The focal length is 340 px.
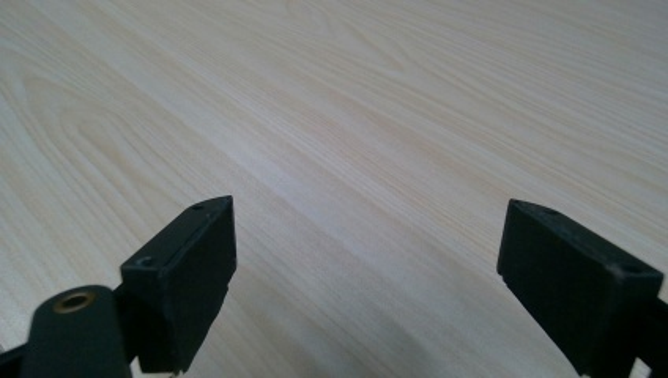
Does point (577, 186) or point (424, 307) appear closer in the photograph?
point (424, 307)

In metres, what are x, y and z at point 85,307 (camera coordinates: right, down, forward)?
(-0.042, 0.020, 0.058)

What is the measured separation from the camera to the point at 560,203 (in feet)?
0.573

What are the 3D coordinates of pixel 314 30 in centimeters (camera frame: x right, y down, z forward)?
(-1.4, -11.6, 25.0)

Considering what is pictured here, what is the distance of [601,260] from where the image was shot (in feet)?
0.214

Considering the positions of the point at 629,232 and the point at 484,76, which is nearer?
the point at 629,232

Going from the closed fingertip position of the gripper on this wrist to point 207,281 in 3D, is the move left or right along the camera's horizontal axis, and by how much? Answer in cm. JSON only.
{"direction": "left", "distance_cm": 3.7}

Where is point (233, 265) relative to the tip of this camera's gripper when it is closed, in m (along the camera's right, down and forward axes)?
(-0.036, 0.015, -0.018)

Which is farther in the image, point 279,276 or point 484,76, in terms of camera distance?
point 484,76

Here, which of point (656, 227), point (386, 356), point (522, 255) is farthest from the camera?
point (656, 227)

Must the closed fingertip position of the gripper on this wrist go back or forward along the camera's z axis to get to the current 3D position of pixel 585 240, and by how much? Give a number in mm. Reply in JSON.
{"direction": "back", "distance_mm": 40}

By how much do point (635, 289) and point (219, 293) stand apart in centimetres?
8.6

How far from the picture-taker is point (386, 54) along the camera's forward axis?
24.2cm

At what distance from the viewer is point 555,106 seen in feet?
0.742

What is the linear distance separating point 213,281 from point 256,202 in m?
0.078

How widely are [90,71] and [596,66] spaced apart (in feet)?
1.155

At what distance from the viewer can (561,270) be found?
75 mm

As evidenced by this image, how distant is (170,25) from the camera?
0.771 feet

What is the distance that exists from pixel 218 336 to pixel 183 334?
60 millimetres

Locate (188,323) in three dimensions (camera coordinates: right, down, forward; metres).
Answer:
(-0.029, 0.027, 0.069)

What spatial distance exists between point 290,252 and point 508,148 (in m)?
0.138

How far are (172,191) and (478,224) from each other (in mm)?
143

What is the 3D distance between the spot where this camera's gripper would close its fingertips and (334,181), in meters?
0.057

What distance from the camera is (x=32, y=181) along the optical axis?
15.1 cm

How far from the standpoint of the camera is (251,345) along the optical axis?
121mm

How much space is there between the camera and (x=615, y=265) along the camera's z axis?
0.207 ft

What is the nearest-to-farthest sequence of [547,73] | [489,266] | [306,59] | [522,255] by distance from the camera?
[522,255], [489,266], [306,59], [547,73]
